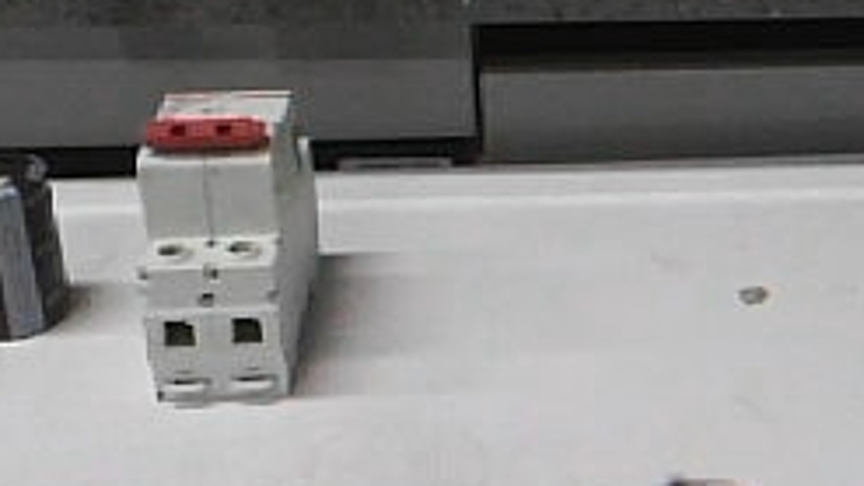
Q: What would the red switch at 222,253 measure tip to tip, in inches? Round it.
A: I'd say 3 inches.
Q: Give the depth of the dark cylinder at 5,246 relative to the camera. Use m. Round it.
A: 0.48 metres from the camera.
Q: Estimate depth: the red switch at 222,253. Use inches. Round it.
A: Somewhere near 18 inches.
